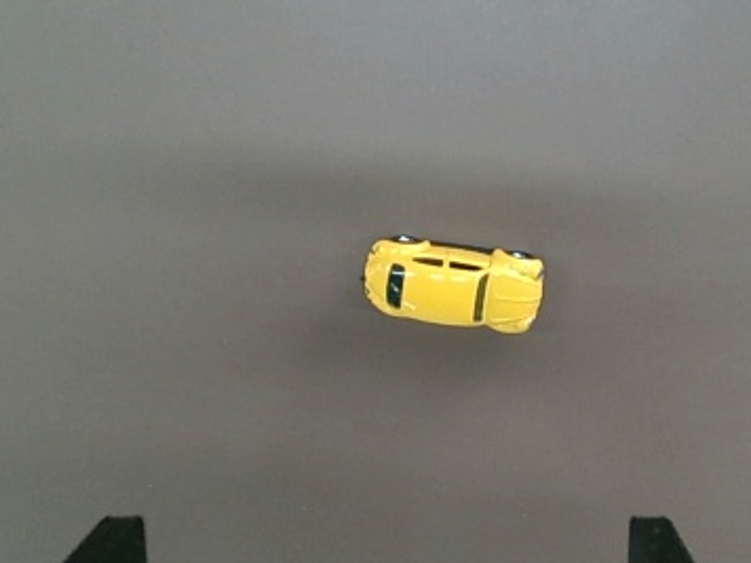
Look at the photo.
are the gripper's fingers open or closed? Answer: open, spread wide apart
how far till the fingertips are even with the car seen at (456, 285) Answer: Measured along the approach axis, the fingertips are short of the car seen at (456, 285) by 30.2 centimetres.
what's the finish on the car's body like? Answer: smooth and glossy
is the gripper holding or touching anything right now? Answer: no, the gripper isn't holding or touching anything.
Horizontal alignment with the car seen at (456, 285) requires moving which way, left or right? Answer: To grasp the car seen at (456, 285), the jaws have to slide right.
